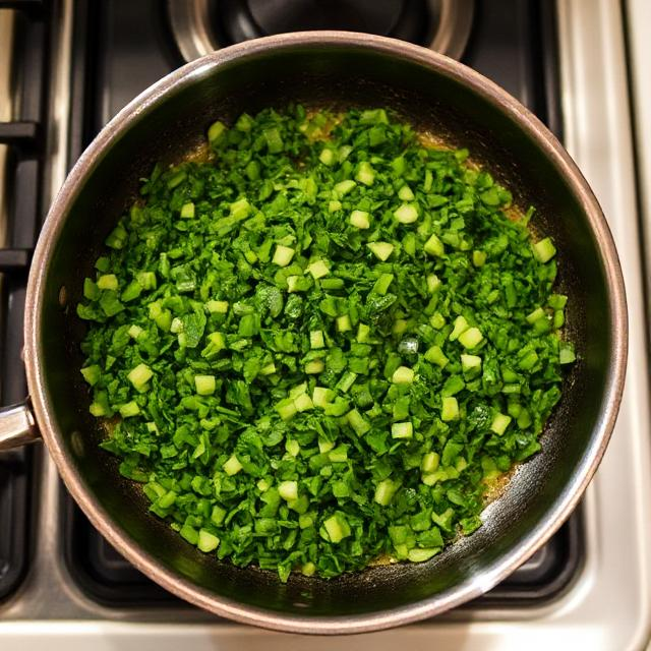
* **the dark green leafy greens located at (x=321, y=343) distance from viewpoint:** 20.7 inches
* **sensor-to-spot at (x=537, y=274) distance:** 22.0 inches
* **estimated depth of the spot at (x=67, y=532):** 21.5 inches
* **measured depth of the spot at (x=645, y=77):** 22.8 inches
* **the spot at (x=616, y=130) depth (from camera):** 22.6 inches
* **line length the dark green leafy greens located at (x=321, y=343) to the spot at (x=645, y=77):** 8.3 inches
